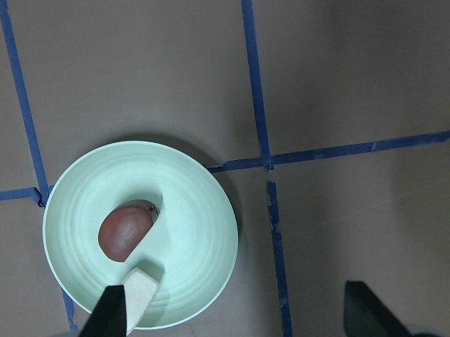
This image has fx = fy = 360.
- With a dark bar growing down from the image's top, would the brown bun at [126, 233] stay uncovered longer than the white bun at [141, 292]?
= no
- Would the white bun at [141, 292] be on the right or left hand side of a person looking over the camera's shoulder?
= left
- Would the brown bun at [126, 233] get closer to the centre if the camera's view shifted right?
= no
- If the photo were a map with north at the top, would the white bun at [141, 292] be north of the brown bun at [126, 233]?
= no
